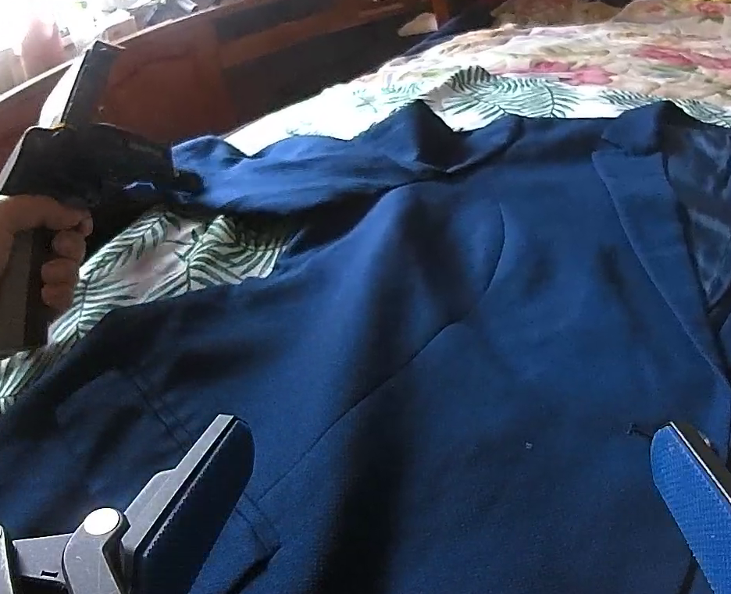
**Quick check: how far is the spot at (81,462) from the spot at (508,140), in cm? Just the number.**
35.6

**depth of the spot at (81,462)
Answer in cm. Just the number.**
16.2

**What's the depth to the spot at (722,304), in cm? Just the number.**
17.9

